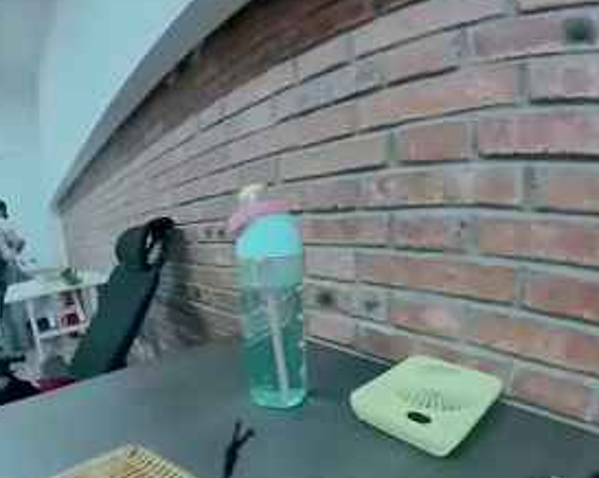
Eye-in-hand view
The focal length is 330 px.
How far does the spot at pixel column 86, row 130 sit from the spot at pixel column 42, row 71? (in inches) 92 in.
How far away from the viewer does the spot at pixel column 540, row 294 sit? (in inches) 14 in.
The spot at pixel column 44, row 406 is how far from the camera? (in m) 0.37 m.
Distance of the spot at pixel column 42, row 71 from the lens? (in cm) 265 cm.
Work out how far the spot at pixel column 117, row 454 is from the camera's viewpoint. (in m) 0.27 m.
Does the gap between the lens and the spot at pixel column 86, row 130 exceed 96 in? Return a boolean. False
